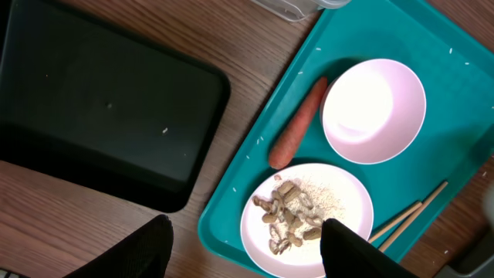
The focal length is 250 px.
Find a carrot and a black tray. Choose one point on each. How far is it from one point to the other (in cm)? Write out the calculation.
Carrot: pixel (287, 145), depth ≈ 30.9 cm
Black tray: pixel (100, 89), depth ≈ 30.2 cm
Offset across the image ≈ 23.7 cm
Depth offset = 30.9 − 30.2 = 0.7 cm
Distance = √(offset across the image² + depth offset²) = √(23.7² + 0.7²) = 23.7 cm
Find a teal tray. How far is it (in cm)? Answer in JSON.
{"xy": [398, 30], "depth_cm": 30.5}
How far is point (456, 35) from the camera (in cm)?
30.1
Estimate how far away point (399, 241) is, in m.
0.380
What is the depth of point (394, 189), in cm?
36.3
